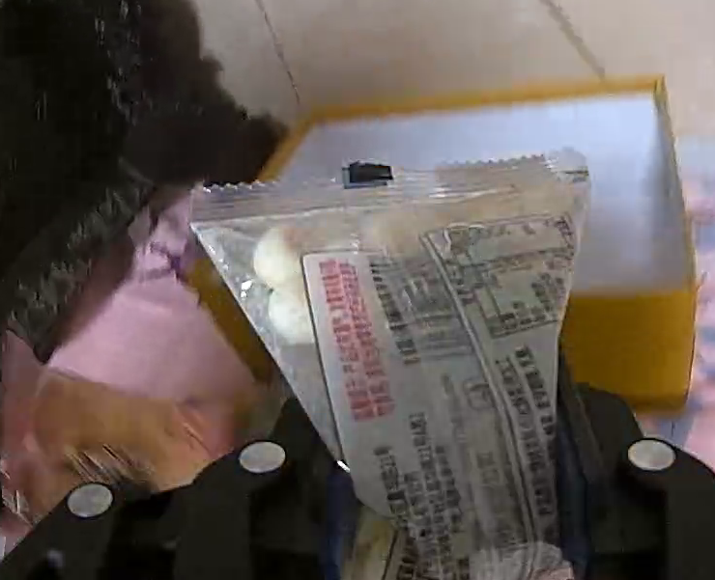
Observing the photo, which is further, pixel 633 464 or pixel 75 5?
pixel 75 5

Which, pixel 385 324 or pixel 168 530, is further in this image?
pixel 385 324

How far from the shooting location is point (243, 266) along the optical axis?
0.321 ft

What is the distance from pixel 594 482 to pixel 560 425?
0.017m

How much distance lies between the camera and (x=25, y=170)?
562 millimetres

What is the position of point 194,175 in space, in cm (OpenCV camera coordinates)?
(-19.6, -13.0, 68.2)

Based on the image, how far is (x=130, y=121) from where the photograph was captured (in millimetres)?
657

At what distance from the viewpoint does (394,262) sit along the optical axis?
0.097m

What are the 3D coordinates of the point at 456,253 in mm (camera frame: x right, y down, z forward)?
(16, -6, 97)

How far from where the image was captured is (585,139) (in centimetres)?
45.3

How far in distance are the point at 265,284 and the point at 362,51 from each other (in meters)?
0.535

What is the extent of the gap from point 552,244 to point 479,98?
407 mm

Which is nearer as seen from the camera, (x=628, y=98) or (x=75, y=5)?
(x=628, y=98)

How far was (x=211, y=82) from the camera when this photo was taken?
67.8 cm

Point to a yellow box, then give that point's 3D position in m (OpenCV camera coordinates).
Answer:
[621,327], at (0.137, 0.023, 0.292)

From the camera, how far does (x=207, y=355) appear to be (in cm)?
52.7

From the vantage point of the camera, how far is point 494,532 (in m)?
0.091

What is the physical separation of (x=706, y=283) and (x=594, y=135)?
153mm
